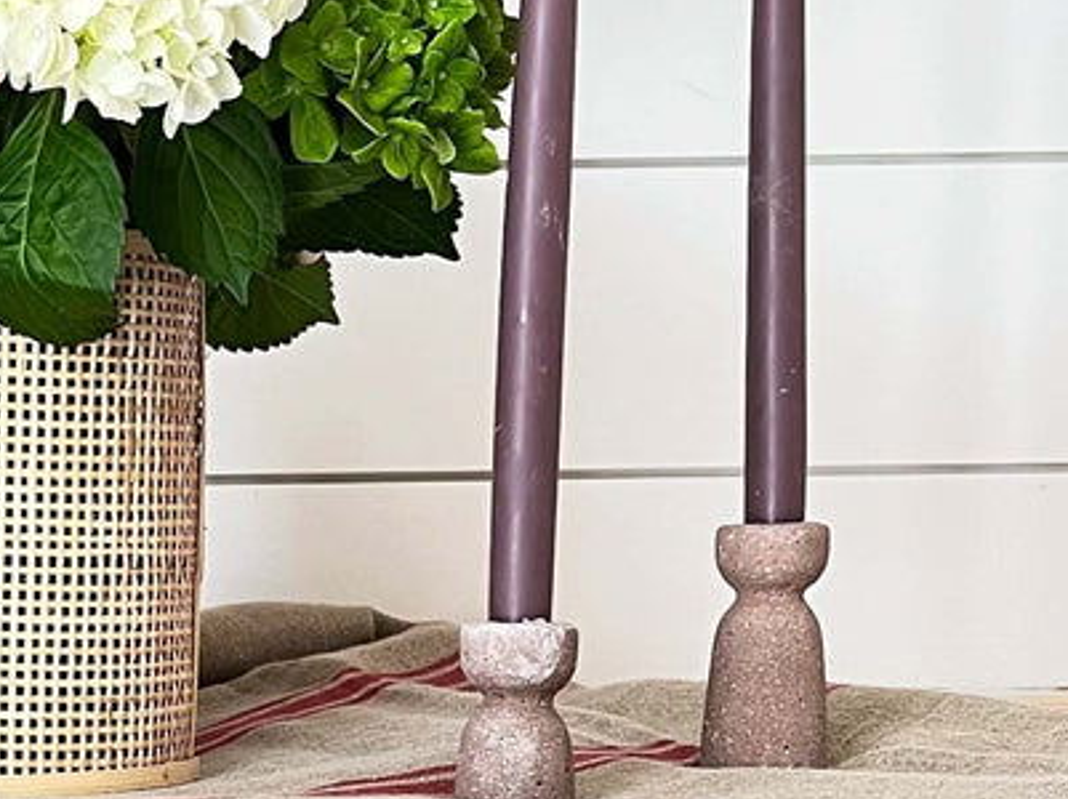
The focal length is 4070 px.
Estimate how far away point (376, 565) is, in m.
1.88
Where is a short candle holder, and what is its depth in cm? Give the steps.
Location: (765, 651)
Edge pixels: (760, 768), (776, 526)
Span in pixels = sqrt((776 - 760)**2 + (768 - 526)**2) = 243 px
True span ~ 8.7 cm
Distance from the camera = focal length * true span / span in pixels = 4070 * 8.7 / 243 = 145.7 cm
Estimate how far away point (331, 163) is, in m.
1.42
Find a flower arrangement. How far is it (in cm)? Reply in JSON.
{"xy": [22, 33], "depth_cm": 132.9}
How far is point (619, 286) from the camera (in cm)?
186.9
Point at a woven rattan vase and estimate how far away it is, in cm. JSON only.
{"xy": [1, 536], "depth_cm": 142.8}
